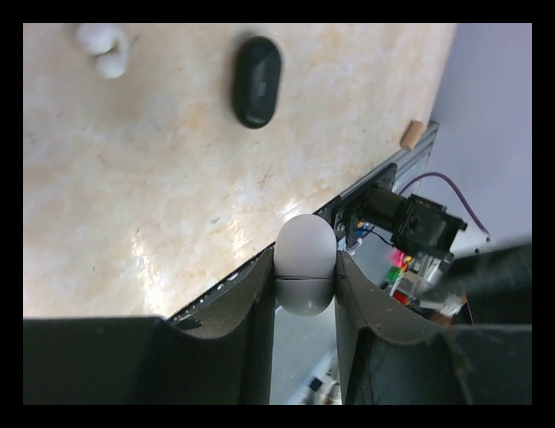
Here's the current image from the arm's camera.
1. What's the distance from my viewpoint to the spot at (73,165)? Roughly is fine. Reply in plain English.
That's 20 centimeters.
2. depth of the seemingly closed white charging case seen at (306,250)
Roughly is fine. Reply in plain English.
12 centimeters from the camera.
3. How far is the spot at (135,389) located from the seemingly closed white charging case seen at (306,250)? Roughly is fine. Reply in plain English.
I get 9 centimeters.
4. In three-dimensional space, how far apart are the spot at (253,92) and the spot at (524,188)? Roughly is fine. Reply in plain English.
Just about 67 centimeters.
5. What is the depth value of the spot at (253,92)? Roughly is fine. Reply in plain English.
It's roughly 25 centimeters from the lens.
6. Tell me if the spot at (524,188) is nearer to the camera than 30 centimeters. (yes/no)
No
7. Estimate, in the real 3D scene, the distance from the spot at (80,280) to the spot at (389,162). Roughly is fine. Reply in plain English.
About 51 centimeters apart.
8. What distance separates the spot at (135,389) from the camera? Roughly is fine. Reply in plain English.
Estimated at 3 centimeters.
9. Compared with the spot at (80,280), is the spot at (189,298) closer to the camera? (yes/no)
No
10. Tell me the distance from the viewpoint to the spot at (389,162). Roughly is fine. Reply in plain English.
Roughly 60 centimeters from the viewpoint.
